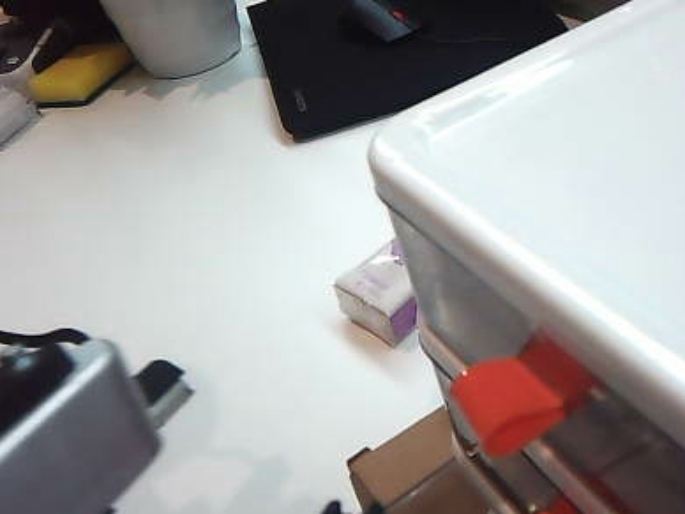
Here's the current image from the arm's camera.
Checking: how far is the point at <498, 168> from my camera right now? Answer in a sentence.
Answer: Looking through the camera, the point at <498, 168> is about 16.0 cm away.
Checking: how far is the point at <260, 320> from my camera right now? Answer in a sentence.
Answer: Looking through the camera, the point at <260, 320> is about 54.9 cm away.
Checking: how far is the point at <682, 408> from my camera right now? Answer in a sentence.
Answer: Looking through the camera, the point at <682, 408> is about 10.7 cm away.
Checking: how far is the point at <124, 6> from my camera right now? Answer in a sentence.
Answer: Looking through the camera, the point at <124, 6> is about 88.8 cm away.
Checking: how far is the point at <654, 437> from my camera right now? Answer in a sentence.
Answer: Looking through the camera, the point at <654, 437> is about 12.5 cm away.
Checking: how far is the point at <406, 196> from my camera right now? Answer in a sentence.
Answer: Looking through the camera, the point at <406, 196> is about 16.4 cm away.
